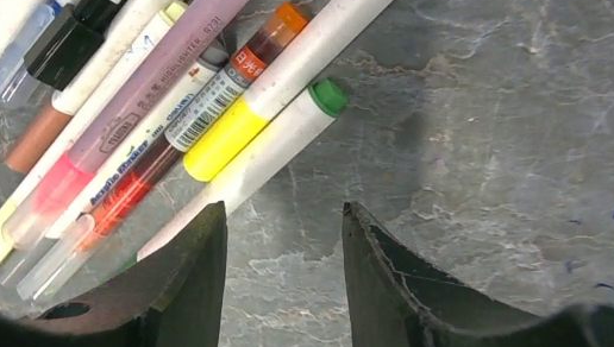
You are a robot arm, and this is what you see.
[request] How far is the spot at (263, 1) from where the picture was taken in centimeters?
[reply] 15.9
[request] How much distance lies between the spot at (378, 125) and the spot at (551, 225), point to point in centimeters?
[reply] 6.3
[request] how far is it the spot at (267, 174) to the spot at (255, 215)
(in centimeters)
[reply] 1.7
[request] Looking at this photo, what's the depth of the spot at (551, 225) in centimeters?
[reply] 16.5
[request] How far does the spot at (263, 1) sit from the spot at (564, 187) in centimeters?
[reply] 11.0
